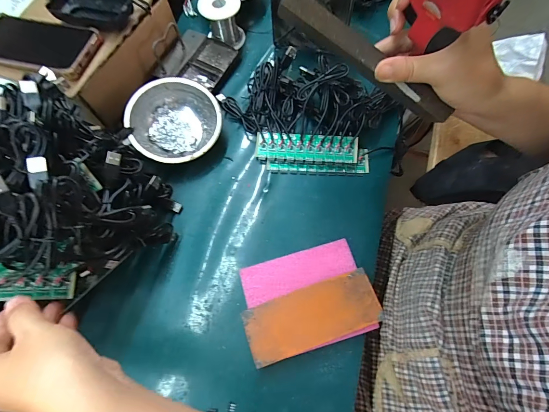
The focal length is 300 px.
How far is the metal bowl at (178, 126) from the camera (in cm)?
43.3
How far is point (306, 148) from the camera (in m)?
0.426
